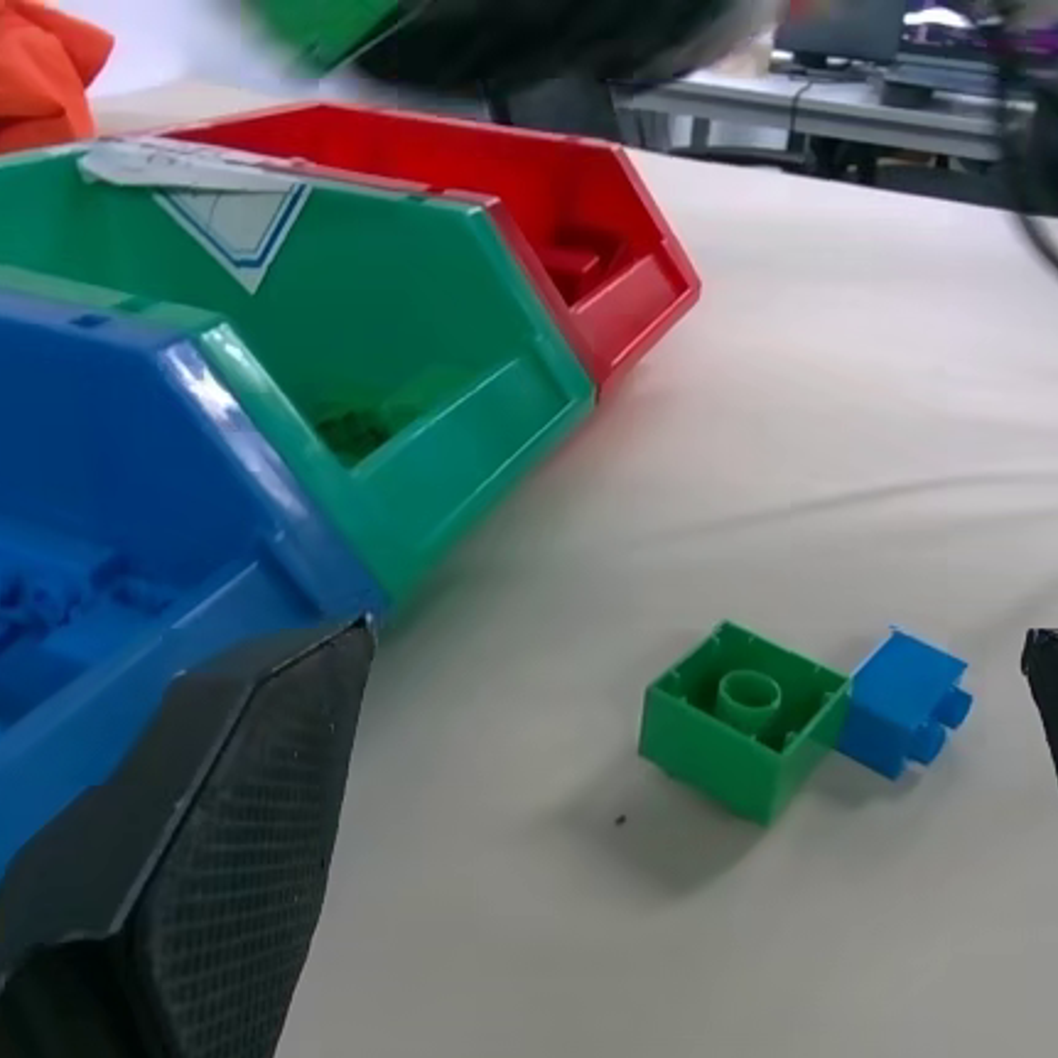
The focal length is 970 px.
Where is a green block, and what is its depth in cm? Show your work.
Pixel: (745, 713)
Opposite edges: (698, 788), (781, 649)
Size in the image = sqrt((781 - 698)^2 + (788 - 649)^2) = 162 px
Physical size: about 3.5 cm
Depth = focal length * physical size / size in the image = 970 * 3.5 / 162 = 21.0 cm
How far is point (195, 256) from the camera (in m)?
0.312
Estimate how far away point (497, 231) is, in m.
0.282
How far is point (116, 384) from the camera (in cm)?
18.5
